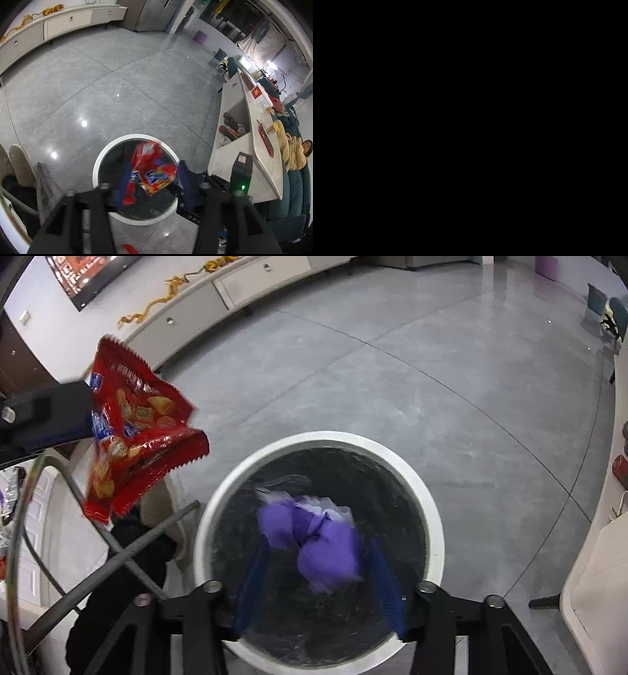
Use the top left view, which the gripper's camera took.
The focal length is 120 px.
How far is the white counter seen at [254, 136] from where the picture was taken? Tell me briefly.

33.6cm from the camera.

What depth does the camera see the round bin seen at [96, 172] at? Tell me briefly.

Close to 24.3cm.

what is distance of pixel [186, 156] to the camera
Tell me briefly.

Estimated at 68.1cm.

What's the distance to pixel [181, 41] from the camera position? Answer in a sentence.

Pixel [181, 41] sits about 185.2cm away.

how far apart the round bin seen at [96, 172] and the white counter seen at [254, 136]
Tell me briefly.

Estimated: 52.2cm.

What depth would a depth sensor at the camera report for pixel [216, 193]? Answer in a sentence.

Pixel [216, 193] sits about 7.6cm away.

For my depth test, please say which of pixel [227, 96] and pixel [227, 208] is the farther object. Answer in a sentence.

The more distant is pixel [227, 96].

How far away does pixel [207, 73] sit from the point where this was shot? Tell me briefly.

Maybe 143.9cm.

